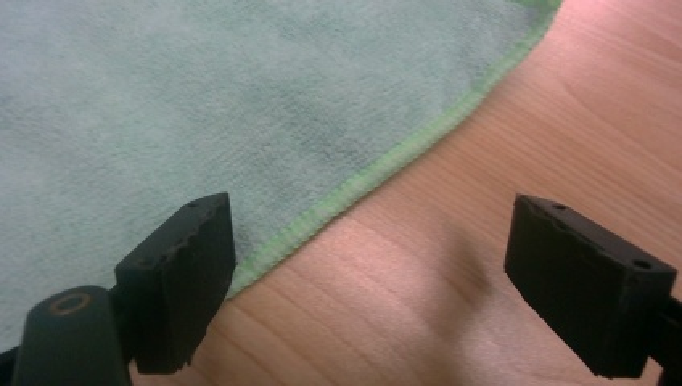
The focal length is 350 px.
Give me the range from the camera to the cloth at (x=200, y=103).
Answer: approximately 0.111 m
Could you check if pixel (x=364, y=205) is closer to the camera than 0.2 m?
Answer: yes
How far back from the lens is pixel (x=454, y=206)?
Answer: approximately 0.117 m
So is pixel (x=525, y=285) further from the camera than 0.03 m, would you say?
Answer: yes
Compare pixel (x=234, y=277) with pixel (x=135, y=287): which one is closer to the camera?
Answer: pixel (x=135, y=287)
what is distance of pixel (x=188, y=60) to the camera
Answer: approximately 0.118 m
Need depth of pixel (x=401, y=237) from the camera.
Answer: approximately 0.111 m
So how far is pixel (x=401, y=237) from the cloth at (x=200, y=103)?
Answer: approximately 0.077 m
